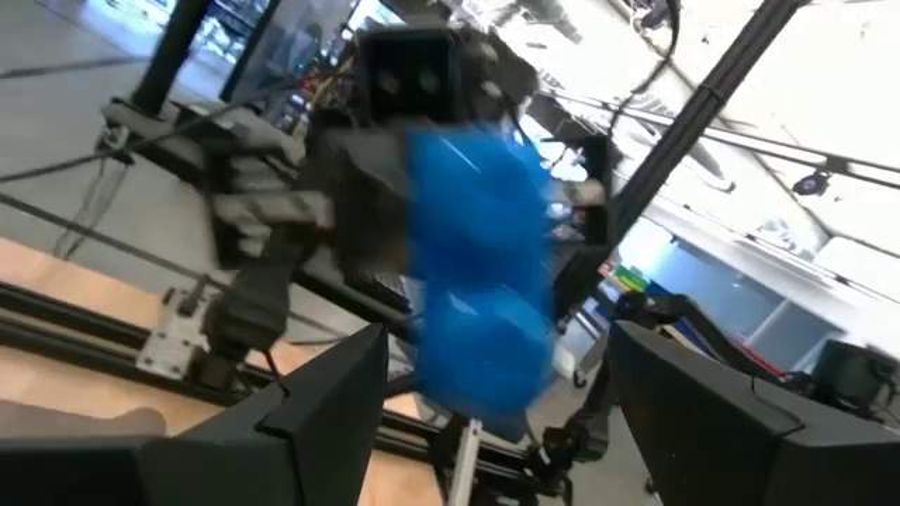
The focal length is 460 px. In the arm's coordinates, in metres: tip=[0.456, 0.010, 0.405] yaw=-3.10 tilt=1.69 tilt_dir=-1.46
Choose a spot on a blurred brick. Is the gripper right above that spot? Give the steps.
Blurred brick: pixel (478, 281)
Where the gripper would land: (495, 337)
Gap right in the picture ≈ -0.011 m
Gap up in the picture ≈ -0.003 m
Picture right, in the arm's axes = (cos(yaw), sin(yaw)) = (cos(-3.10), sin(-3.10)) = (-0.999, -0.042)
Picture up, in the arm's axes = (-sin(yaw), cos(yaw)) = (0.042, -0.999)
Move = gap right × picture right + gap up × picture up = -0.011 × (-0.999, -0.042) + (-0.003) × (0.042, -0.999) = (0.011, 0.003) m
Target = tip + move = (0.456, 0.010) + (0.011, 0.003) = (0.467, 0.013) m
Length of the move = √(0.011² + 0.003²) = 0.011 m
Lined up (within 0.02 m)? 0.011 < 0.02, so yes
